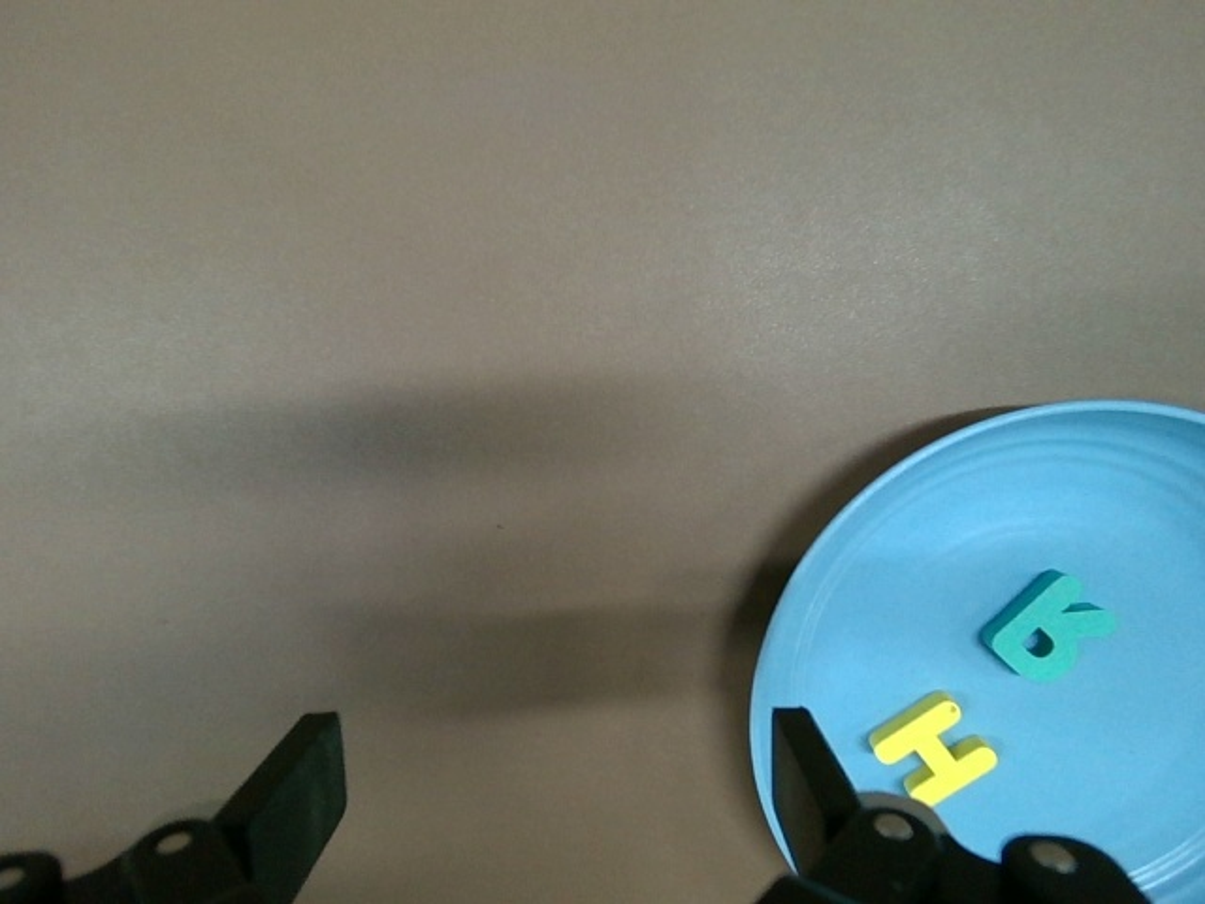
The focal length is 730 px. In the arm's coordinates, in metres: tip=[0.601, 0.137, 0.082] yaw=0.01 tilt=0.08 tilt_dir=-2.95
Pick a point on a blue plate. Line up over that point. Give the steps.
Blue plate: at (940, 564)
Going straight down, the gripper lands at: (591, 597)
Gap right in the image ≈ 0.114 m
Gap up in the image ≈ 0.012 m
Image right, in the arm's axes = (cos(yaw), sin(yaw)) = (cos(0.01), sin(0.01)) = (1.000, 0.010)
Image up, in the arm's axes = (-sin(yaw), cos(yaw)) = (-0.010, 1.000)
Move = gap right · image right + gap up · image up = 0.114 · (1.000, 0.010) + 0.012 · (-0.010, 1.000) = (0.114, 0.013) m
New position = tip + move = (0.601, 0.137) + (0.114, 0.013) = (0.715, 0.150) m
Length of the move = √(0.114² + 0.013²) = 0.115 m
Lined up before the move (within 0.02 m)? 0.115 ≥ 0.02, so no
